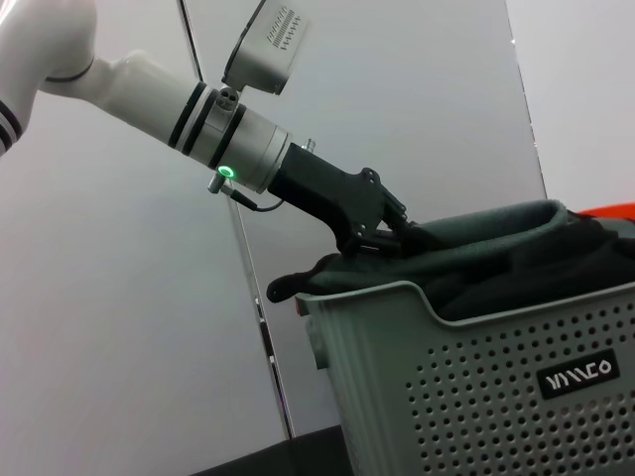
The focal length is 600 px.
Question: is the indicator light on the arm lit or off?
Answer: Lit, glowing green

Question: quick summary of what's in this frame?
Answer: A white robot arm with a black gripper is reaching into a perforated grey-green basket of dark fabric items, with pale panels behind it.

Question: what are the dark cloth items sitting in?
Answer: In the plastic basket

Question: Which of the towel located at (x=486, y=243) and the spot at pixel (x=124, y=389) is at the greater distance from the camera?
Answer: spot at pixel (x=124, y=389)

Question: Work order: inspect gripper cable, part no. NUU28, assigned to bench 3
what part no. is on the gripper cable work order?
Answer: The part number is NUU28.

Question: Which one's further back, the storage box located at (x=476, y=367) or the spot at pixel (x=244, y=352)?
Answer: spot at pixel (x=244, y=352)

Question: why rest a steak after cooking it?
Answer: So it keeps more of its juices

Question: how far the storage box located at (x=476, y=367) from the towel located at (x=486, y=243)
[m] Number only.
Answer: 0.105

